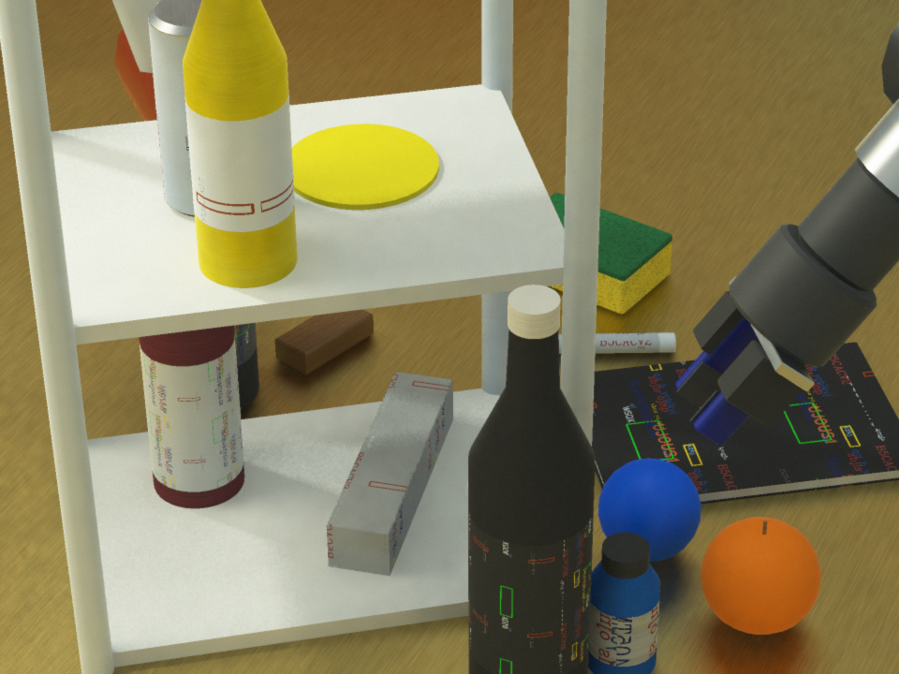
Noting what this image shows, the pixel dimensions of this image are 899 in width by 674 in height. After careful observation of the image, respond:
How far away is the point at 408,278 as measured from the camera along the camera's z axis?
1.46 meters

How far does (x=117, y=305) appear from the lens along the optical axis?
1441 millimetres

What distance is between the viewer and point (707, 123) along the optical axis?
2.14 meters

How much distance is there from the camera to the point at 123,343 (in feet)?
6.15

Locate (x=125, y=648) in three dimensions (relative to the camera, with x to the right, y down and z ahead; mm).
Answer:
(-209, 201, 1576)

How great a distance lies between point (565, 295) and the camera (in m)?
1.48

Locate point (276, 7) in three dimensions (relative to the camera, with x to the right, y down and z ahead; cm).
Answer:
(-16.5, -31.5, 232.5)

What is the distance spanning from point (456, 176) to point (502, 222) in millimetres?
62

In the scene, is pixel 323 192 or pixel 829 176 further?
pixel 829 176

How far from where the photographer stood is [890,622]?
5.276 ft

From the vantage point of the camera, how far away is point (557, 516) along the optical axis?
143.4 cm

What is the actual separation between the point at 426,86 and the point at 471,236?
717 millimetres

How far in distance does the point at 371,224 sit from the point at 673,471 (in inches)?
11.15

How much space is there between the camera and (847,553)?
65.58 inches

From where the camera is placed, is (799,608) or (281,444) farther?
(281,444)

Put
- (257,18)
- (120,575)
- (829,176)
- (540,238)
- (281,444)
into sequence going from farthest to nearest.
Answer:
(829,176)
(281,444)
(120,575)
(540,238)
(257,18)

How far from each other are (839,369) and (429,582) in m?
0.39
